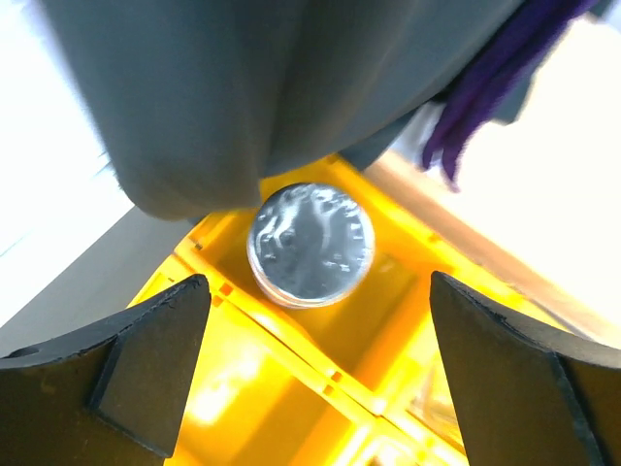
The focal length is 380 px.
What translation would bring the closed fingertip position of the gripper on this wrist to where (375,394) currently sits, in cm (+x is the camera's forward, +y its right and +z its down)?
(8.6, 3.7, 8.1)

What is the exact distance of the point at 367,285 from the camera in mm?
326

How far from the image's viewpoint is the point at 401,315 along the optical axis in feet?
0.975

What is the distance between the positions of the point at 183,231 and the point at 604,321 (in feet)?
1.156

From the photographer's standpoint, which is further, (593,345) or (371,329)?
(371,329)

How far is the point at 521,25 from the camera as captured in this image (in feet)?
0.521

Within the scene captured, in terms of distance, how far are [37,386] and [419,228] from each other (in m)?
0.233

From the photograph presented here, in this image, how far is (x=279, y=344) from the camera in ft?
0.773

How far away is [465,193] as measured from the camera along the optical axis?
35.2cm

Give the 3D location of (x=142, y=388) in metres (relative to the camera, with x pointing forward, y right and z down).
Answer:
(0.095, -0.044, 0.039)

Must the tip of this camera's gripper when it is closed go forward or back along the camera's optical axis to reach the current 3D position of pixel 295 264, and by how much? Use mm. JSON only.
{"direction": "forward", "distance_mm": 23}

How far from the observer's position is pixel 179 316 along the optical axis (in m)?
0.120

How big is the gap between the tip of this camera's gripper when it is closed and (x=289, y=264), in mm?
26

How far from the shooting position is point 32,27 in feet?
0.798

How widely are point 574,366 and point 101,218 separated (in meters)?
0.351

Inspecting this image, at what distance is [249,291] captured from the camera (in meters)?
0.254

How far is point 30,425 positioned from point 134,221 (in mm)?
282

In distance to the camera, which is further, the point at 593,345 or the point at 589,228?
the point at 589,228

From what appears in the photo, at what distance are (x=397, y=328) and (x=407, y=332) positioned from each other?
23 mm

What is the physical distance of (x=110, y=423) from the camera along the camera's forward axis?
8.1 cm

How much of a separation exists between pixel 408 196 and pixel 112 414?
263 millimetres

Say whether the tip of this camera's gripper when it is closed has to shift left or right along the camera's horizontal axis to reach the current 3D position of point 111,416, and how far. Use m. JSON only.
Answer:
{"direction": "left", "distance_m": 0.045}

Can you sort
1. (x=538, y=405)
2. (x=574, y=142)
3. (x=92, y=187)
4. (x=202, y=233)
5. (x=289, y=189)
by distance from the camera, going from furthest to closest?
(x=574, y=142)
(x=92, y=187)
(x=202, y=233)
(x=289, y=189)
(x=538, y=405)

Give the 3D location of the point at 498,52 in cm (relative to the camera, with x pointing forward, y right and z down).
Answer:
(17.9, 8.7, -8.6)

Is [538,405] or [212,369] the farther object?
[212,369]

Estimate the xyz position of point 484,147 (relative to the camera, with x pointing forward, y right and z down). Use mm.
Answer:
(365, 164, -84)

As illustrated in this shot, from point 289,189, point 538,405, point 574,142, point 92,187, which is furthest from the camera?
point 574,142
